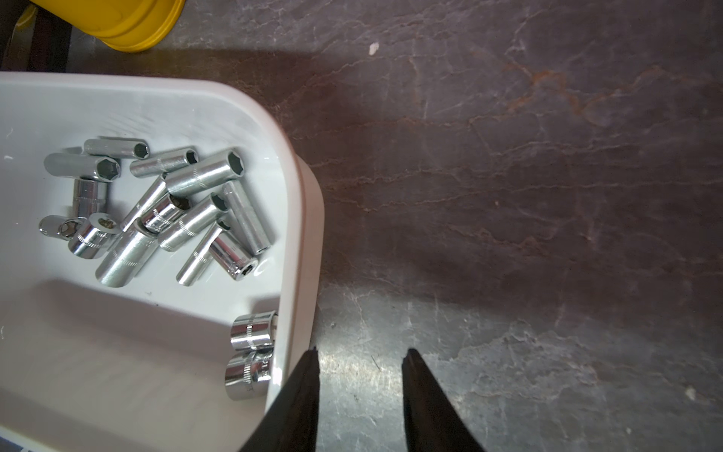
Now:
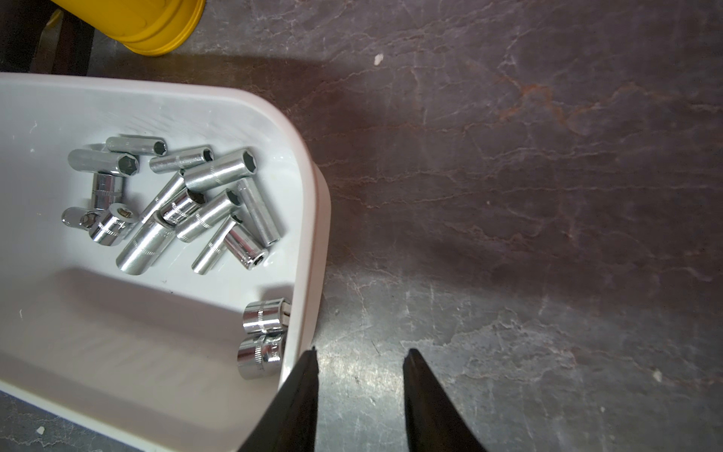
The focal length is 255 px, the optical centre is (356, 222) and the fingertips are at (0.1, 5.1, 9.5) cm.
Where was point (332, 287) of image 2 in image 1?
[327, 298]
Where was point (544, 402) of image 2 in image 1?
[563, 423]
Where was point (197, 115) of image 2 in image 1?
[179, 114]
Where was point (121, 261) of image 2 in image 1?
[101, 273]
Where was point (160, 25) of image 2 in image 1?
[138, 17]
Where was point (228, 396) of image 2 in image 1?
[216, 420]
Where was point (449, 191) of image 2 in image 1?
[454, 191]
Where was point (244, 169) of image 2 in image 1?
[230, 171]
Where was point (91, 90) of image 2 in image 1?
[67, 88]
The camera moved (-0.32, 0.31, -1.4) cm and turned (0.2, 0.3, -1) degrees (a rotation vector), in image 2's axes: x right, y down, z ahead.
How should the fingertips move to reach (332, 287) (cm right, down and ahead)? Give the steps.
Match in image 1: (327, 298)
Lens distortion: small
Without the rotation = (327, 298) rotated by (-0.2, -0.3, 1) degrees = (324, 298)
Disparity in y = 298 − 287 = 11 px
Pixels from centre = 298 − 222 = 76 px
Depth = (focal length × move down − pixels from centre × move ahead) ÷ disparity = (255 × 0.31 − 76 × (-1.4)) ÷ 11 = (79.05 − (-106.4)) ÷ 11 = 185.45 ÷ 11 = 16.9 cm
Right of the camera ≈ -1.6 cm
Down from the camera ≈ 4.0 cm
Offset = (right, down, depth) − fingertips = (-1.6, 4.0, 16.9) − (0.1, 5.1, 9.5) = (-1.7, -1.1, 7.4) cm
Between the fingers? no
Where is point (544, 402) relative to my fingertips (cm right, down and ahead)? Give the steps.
Match in image 1: (563, 423)
Lens distortion: small
Without the rotation = (563, 423) rotated by (-0.2, -0.3, 1) degrees = (558, 427)
Disparity in y = 427 − 402 = 25 px
Pixels from centre = 427 − 222 = 205 px
Depth = (focal length × move down − pixels from centre × move ahead) ÷ disparity = (255 × 0.31 − 205 × (-1.4)) ÷ 25 = (79.05 − (-287)) ÷ 25 = 366.05 ÷ 25 = 14.6 cm
Right of the camera ≈ 10.8 cm
Down from the camera ≈ 9.7 cm
Offset = (right, down, depth) − fingertips = (10.8, 9.7, 14.6) − (0.1, 5.1, 9.5) = (10.7, 4.6, 5.1) cm
Between the fingers? no
